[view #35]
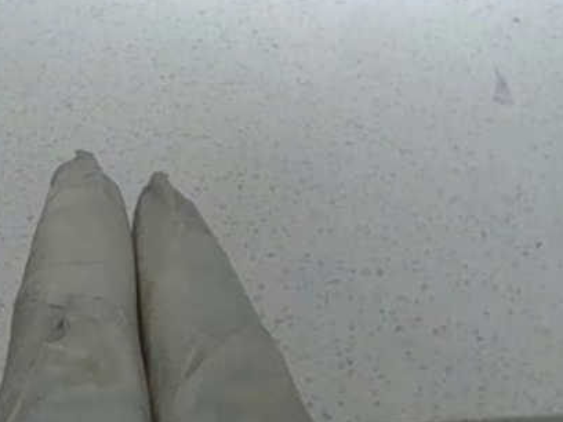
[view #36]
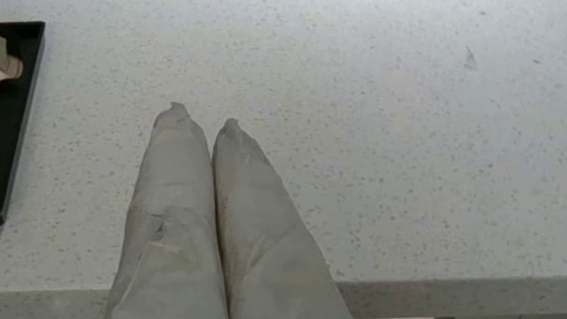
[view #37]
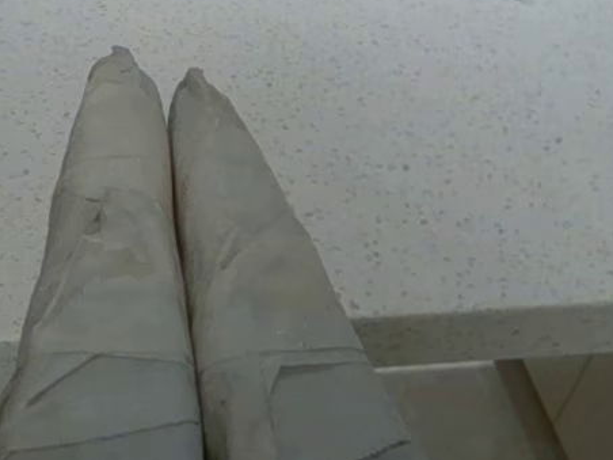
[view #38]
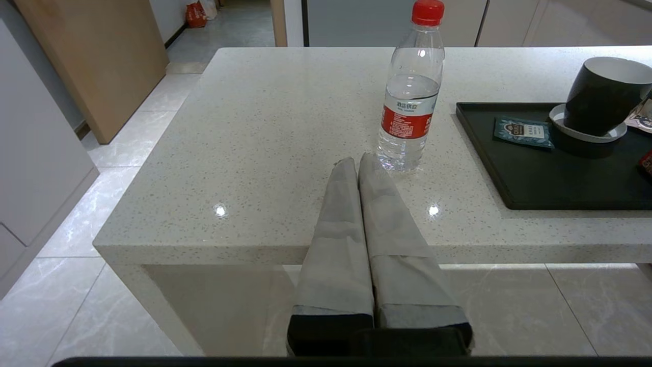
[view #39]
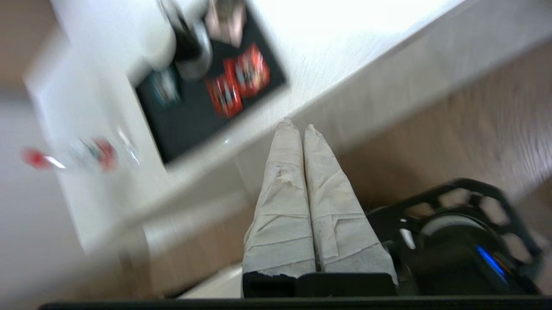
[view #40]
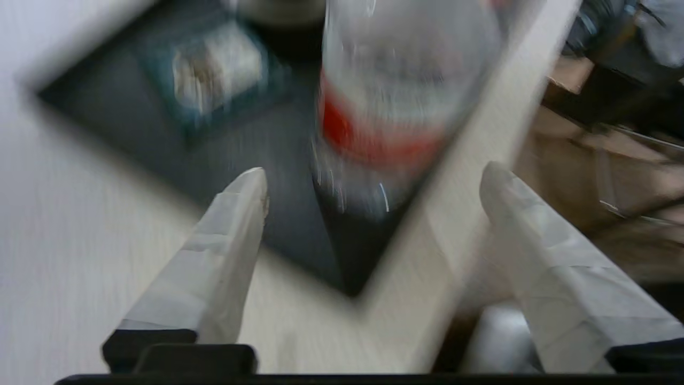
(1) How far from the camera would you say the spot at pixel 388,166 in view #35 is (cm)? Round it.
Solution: 49cm
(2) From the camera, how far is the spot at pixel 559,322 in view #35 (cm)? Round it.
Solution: 42cm
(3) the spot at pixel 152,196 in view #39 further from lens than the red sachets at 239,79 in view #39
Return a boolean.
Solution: true
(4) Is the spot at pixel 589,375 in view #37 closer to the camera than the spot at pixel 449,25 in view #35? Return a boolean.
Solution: false
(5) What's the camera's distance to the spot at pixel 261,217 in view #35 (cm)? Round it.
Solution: 44cm
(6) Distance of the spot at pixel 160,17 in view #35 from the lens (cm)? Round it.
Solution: 58cm
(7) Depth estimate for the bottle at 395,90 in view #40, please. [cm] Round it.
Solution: 12cm
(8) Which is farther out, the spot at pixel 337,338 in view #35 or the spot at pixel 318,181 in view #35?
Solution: the spot at pixel 318,181 in view #35
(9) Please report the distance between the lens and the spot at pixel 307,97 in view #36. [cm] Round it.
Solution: 50cm
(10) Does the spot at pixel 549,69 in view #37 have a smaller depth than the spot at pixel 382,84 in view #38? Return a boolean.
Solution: true
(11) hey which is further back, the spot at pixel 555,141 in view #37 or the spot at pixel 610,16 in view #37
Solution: the spot at pixel 610,16 in view #37
